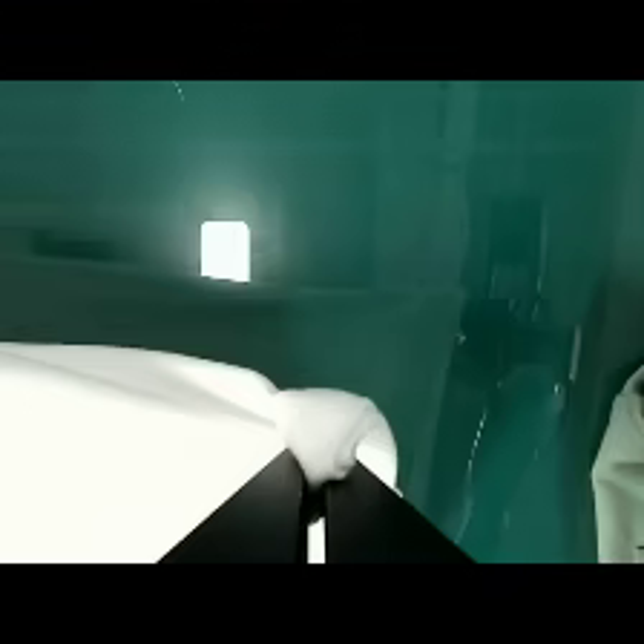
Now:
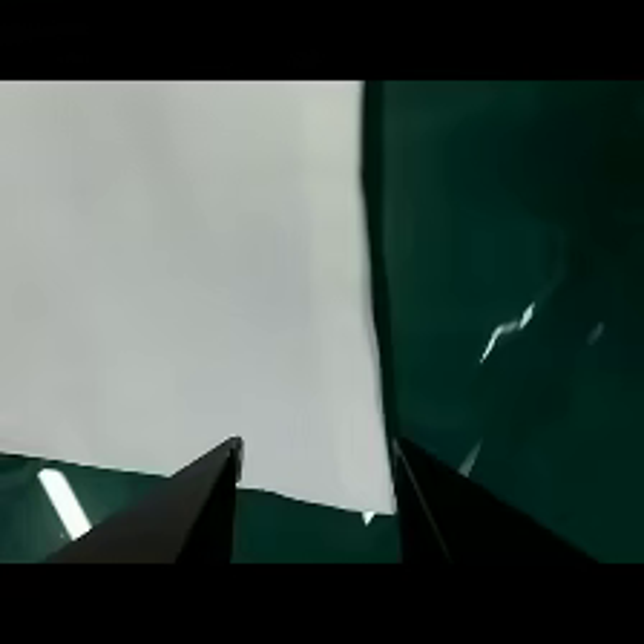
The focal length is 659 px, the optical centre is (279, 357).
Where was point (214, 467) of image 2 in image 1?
on the gripper
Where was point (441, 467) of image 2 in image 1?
on the gripper
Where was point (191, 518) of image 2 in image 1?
on the gripper
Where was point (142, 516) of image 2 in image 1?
on the gripper
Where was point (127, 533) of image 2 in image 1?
on the gripper
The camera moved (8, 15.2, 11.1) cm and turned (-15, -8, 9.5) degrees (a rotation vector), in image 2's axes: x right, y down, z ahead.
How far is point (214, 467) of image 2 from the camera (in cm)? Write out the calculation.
Same point in image 1: it moves with the camera, so can't triangulate
Depth by eye ≈ 14.5 cm
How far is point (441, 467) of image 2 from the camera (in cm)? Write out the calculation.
Same point in image 1: it moves with the camera, so can't triangulate
Depth by eye ≈ 14.6 cm
